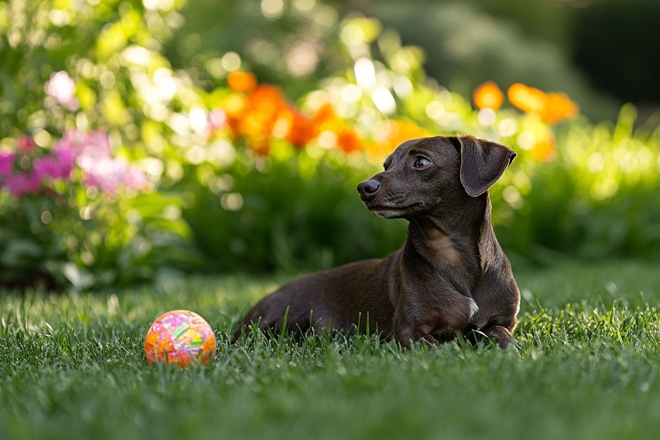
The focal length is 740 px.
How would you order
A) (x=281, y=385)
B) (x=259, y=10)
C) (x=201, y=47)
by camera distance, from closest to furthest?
1. (x=281, y=385)
2. (x=201, y=47)
3. (x=259, y=10)

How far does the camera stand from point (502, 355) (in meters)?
2.57

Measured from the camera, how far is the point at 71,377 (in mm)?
2516

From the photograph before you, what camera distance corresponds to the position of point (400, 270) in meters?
3.36

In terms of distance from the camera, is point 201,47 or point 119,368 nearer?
point 119,368

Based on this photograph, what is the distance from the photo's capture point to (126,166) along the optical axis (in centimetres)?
531

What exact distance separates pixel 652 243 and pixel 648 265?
2.70ft

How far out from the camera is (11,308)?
420cm

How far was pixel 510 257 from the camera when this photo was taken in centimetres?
664

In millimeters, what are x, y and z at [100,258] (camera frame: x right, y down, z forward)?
(-1720, 286, 5531)

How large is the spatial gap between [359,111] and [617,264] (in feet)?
9.71

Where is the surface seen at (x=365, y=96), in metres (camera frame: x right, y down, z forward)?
(0.38, -1.32, 7.88)

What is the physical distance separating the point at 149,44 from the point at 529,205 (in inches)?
146

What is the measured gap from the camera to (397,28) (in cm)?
1525

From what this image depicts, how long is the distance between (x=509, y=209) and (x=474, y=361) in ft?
14.9

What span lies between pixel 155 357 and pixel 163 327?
0.13 m

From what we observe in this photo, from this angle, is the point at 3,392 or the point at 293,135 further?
the point at 293,135

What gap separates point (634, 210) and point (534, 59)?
8.48m

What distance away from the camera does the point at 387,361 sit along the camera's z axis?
8.42 feet

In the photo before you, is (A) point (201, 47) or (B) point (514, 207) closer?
(B) point (514, 207)

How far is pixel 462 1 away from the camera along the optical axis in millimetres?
18531

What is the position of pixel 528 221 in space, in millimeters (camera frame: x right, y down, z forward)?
(1808, 13, 6734)

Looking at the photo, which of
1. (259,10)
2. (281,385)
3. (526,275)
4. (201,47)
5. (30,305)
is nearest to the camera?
(281,385)
